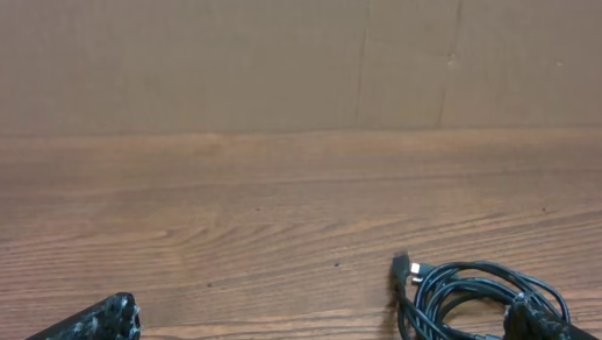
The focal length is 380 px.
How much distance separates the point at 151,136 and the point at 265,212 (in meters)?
0.281

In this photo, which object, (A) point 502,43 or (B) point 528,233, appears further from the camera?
(A) point 502,43

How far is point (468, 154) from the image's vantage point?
0.553m

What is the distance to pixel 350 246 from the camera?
14.61 inches

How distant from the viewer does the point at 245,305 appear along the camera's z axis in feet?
1.010

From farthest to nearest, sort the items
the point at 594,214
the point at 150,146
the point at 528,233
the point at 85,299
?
the point at 150,146 > the point at 594,214 > the point at 528,233 > the point at 85,299

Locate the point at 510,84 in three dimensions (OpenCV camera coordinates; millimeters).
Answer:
(356, -145, 620)

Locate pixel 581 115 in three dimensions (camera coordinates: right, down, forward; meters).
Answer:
(0.514, -0.100, 0.655)

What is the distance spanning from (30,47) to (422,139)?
0.582m

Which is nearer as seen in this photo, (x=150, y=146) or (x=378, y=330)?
(x=378, y=330)

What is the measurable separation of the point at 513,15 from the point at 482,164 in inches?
9.74

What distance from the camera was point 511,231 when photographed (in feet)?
1.278

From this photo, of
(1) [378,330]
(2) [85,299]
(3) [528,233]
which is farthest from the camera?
(3) [528,233]

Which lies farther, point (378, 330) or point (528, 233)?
point (528, 233)

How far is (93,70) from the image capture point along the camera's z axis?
567mm

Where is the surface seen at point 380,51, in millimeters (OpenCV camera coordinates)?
(124, -182, 582)

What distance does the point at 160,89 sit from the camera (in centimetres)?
58.5

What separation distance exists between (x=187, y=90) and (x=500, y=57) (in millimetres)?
500

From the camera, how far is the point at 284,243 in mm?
376

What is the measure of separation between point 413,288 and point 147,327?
21.7 cm

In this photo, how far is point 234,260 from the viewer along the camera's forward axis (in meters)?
0.356

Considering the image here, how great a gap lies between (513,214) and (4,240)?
534 millimetres

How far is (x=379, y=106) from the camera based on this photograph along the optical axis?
0.622m
